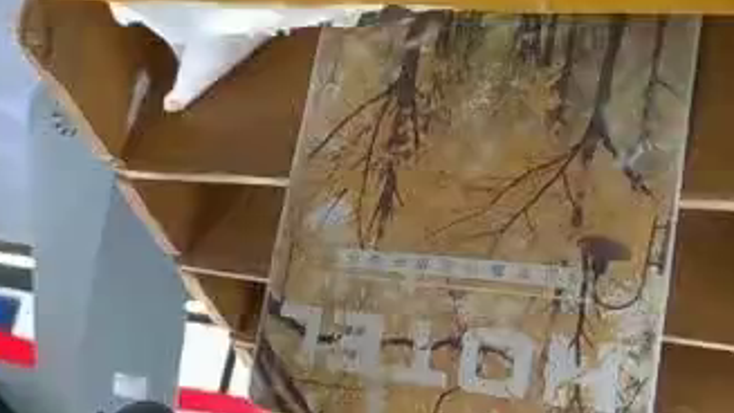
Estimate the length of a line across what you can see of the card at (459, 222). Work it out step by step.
Real size ~ 5.1 cm
Opposite edges: (285, 200), (672, 251)
Size in pixels = sqrt((672 - 285)**2 + (251 - 200)**2) = 390 px
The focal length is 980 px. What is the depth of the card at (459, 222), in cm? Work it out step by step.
Depth = focal length * real size / size in pixels = 980 * 5.1 / 390 = 12.8 cm
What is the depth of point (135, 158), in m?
0.16
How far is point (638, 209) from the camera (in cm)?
11.3
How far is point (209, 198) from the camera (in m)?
0.18
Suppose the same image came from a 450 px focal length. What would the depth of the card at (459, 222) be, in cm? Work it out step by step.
Depth = focal length * real size / size in pixels = 450 * 5.1 / 390 = 5.9 cm
